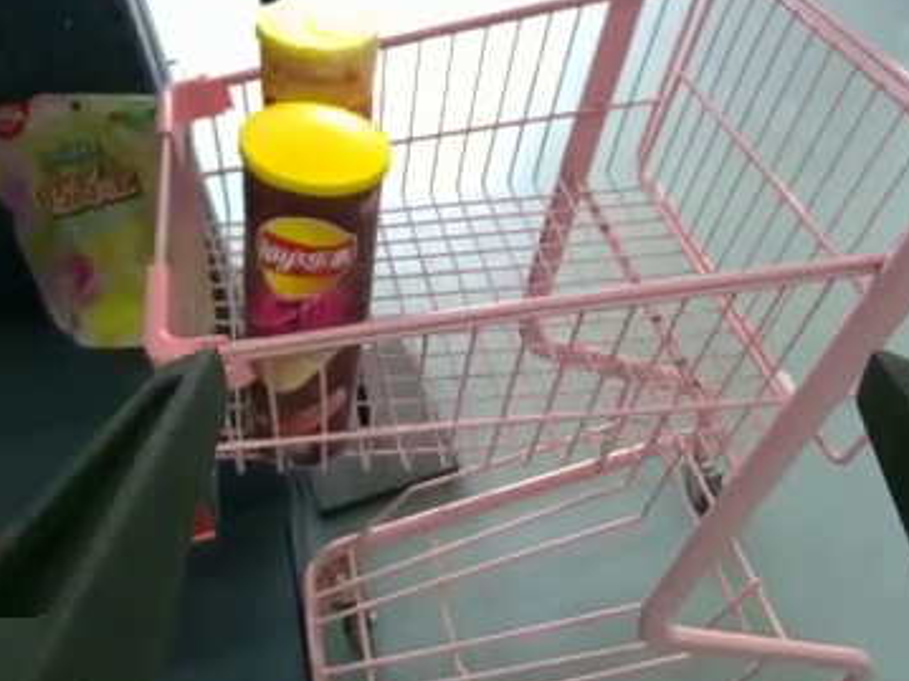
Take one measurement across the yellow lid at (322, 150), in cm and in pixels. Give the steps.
True size ~ 6.4 cm
Edge pixels: (242, 137), (387, 162)
Size in pixels = sqrt((387 - 242)**2 + (162 - 137)**2) = 147 px
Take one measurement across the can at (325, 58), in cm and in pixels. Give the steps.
True size ~ 6.3 cm
Edge pixels: (260, 50), (376, 65)
Size in pixels = sqrt((376 - 260)**2 + (65 - 50)**2) = 117 px
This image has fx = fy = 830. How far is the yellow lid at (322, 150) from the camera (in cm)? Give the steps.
Distance = focal length * true size / size in pixels = 830 * 6.4 / 147 = 36.1 cm
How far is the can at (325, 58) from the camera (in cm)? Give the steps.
Distance = focal length * true size / size in pixels = 830 * 6.3 / 117 = 44.7 cm
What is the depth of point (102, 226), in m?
0.666
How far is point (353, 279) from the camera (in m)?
0.404
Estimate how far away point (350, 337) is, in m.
0.402
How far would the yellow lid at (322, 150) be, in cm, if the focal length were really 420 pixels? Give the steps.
Distance = focal length * true size / size in pixels = 420 * 6.4 / 147 = 18.3 cm
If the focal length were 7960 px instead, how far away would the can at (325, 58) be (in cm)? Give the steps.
Distance = focal length * true size / size in pixels = 7960 * 6.3 / 117 = 428.6 cm
